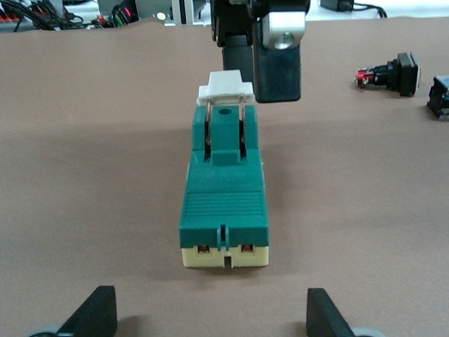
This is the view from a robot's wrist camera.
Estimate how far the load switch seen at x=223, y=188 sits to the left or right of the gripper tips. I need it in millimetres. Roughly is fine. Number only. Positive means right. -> 5
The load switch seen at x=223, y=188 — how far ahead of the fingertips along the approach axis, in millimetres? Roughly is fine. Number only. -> 22
